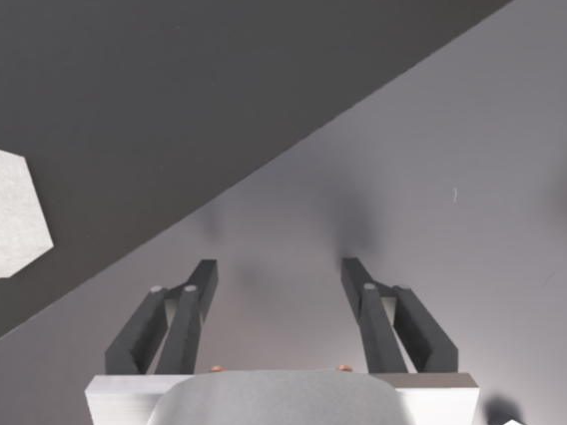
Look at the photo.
**Question:** Let me know the depth of the surface at x=460, y=197.
[A] 17 centimetres [B] 11 centimetres [C] 8 centimetres
**Answer:** [A]

**Question:** Distance of the nut seen at x=507, y=424 from the lens?
[A] 27 centimetres [B] 7 centimetres [C] 14 centimetres [D] 4 centimetres
**Answer:** [C]

**Question:** Relative to the camera, is the surface at x=166, y=249 farther off than the surface at x=8, y=11?
[A] No [B] Yes
**Answer:** [A]

**Question:** How much more distant from the viewpoint is the surface at x=7, y=250 than the surface at x=11, y=343?
[A] 21 centimetres [B] 83 centimetres [C] 11 centimetres [D] 42 centimetres
**Answer:** [B]

